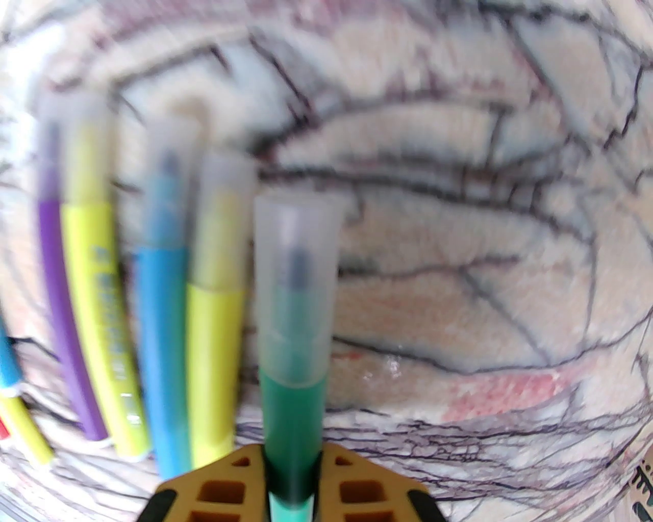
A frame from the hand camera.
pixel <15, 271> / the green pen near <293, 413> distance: 5 inches
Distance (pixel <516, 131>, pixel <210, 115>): 4 inches
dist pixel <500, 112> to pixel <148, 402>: 6 inches
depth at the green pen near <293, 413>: 3 inches
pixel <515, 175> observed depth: 4 inches
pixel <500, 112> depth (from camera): 3 inches
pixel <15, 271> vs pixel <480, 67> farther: pixel <15, 271>
